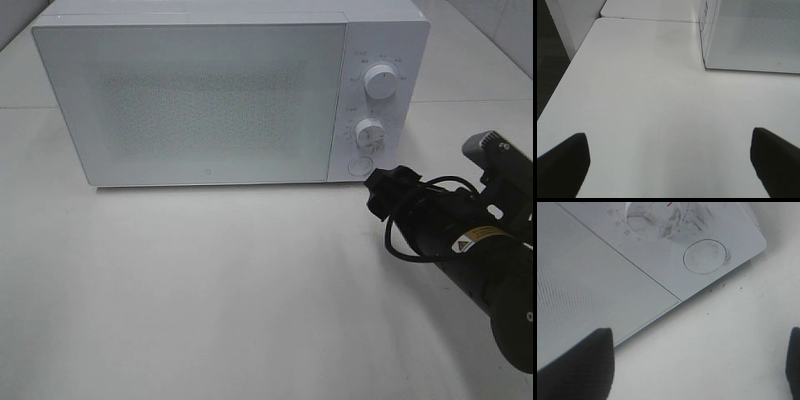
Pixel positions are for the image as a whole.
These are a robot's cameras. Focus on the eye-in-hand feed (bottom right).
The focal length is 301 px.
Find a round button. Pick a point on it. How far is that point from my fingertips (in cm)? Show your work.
Where the fingertips would meet: at (700, 349), depth ≈ 12.0 cm
Round button: at (704, 255), depth ≈ 24.7 cm
Ahead = object depth - fingertip depth = 24.7 - 12.0 = 12.7 cm
Right of the fingertips ≈ 0.4 cm
Down from the fingertips ≈ -4.3 cm
Total distance = sqrt(ahead^2 + right^2 + down^2) = sqrt(12.7^2 + 0.4^2 + (-4.3)^2) = 13.4 cm
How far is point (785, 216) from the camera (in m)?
0.290
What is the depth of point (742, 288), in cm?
27.0
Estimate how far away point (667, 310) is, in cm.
28.5
